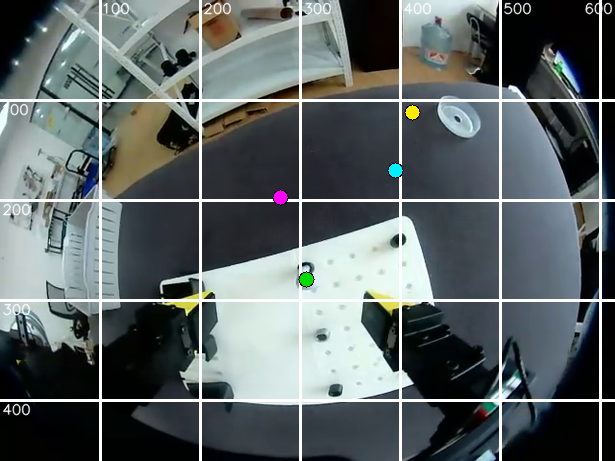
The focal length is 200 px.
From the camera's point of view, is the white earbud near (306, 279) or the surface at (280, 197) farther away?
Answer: the surface at (280, 197)
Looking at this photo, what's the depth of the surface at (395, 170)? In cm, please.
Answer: 17.9 cm
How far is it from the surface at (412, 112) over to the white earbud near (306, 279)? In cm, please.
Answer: 22.3 cm
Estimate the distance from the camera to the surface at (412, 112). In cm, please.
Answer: 18.7 cm
